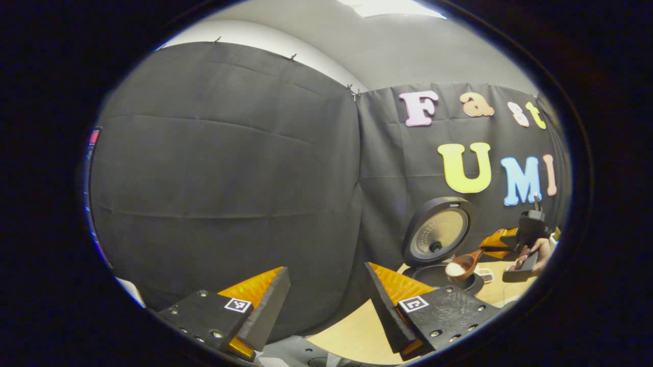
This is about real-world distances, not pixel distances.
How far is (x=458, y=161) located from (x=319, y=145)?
2.778 ft

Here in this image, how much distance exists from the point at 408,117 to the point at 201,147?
1.226 meters

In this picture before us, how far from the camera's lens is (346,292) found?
3.039ft

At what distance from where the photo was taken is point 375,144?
1.081 metres

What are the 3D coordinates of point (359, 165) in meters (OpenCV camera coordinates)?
(0.233, -0.160, 1.133)

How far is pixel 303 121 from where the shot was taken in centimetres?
84.8

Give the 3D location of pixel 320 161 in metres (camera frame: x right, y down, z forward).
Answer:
(-0.037, -0.153, 0.911)

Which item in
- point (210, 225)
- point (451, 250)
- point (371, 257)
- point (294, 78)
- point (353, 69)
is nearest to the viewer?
point (451, 250)

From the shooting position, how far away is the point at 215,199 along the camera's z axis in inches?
20.22

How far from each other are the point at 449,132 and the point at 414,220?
81.5 cm

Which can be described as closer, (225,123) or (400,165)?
(225,123)

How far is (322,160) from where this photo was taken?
922 mm

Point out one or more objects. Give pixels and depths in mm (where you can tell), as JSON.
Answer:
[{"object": "wooden spoon", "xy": [461, 266]}, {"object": "rice cooker", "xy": [438, 235], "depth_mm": 413}]

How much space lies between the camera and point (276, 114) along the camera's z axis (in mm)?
726

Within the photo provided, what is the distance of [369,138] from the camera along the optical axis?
3.662 feet

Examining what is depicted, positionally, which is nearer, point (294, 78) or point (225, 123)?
point (225, 123)

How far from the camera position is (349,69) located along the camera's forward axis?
91.88 inches

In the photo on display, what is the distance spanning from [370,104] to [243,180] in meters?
1.167
